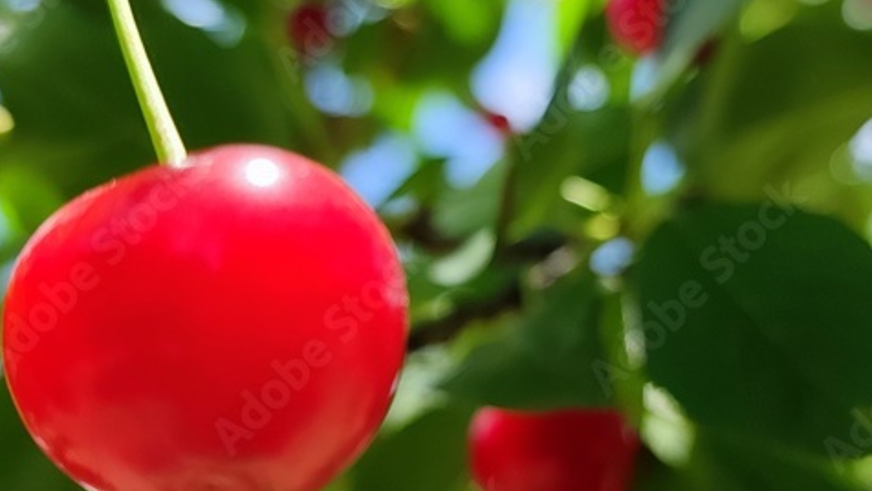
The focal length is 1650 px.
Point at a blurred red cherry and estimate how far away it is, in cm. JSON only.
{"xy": [552, 464], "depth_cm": 20.2}
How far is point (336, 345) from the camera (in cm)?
13.6
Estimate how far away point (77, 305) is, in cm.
13.4
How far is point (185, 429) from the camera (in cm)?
13.3
